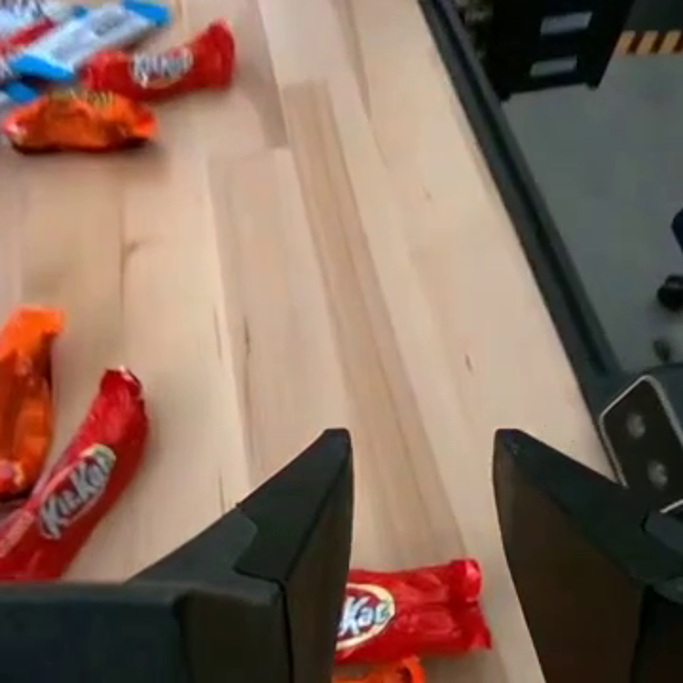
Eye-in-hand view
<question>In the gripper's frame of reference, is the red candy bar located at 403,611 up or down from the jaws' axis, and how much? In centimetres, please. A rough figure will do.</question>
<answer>10 cm down.</answer>
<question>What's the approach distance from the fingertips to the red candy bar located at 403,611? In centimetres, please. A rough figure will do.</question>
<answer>Roughly 7 cm.</answer>
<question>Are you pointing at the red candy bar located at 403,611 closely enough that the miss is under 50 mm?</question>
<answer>no</answer>
